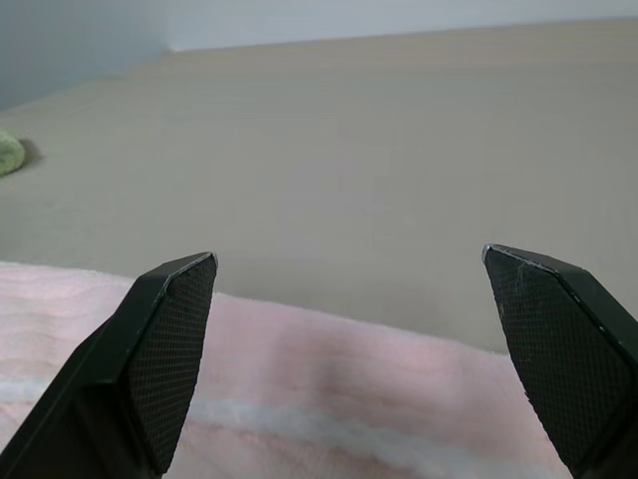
Operator: Distance to point column 38, row 29 exceeds distance to point column 243, row 461 by how much (cm)? A rough figure will do.
Robot: 76 cm.
Operator: Please determine whether point column 392, row 412 is closer to the camera than point column 488, row 267.
Robot: No.
Operator: From where this photo was taken, how far away is point column 376, row 291 (cm)? A rough figure will do.
Robot: 17 cm.
Operator: Depth reading at point column 144, row 400 (cm)? A rough figure will do.
Robot: 6 cm.
Operator: does point column 364, row 415 exceed 28 cm in distance from the camera
Robot: No.
